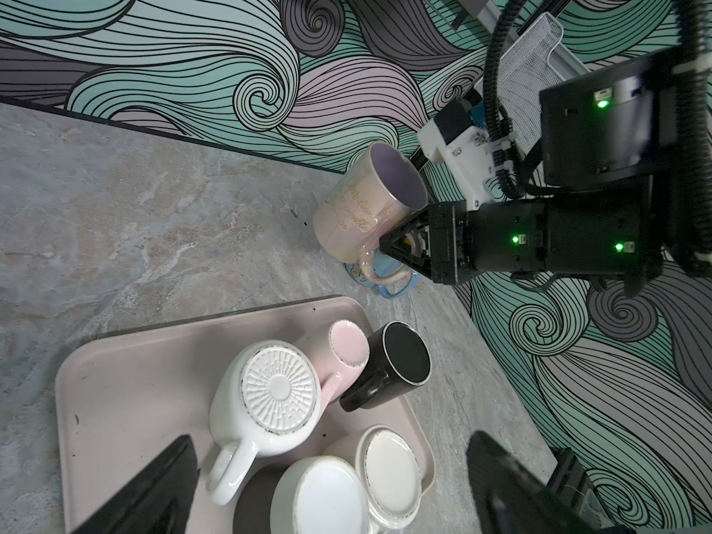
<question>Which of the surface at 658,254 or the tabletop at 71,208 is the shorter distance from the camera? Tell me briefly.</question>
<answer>The surface at 658,254.</answer>
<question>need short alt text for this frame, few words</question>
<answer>Robot arm gripping a mug near a tray</answer>
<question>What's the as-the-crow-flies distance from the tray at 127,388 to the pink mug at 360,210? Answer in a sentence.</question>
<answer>I get 279 mm.</answer>
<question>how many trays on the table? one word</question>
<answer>One</answer>
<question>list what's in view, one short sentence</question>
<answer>A black robot arm, several mugs, a tray, a grey stone-look tabletop and a swirly patterned backdrop.</answer>
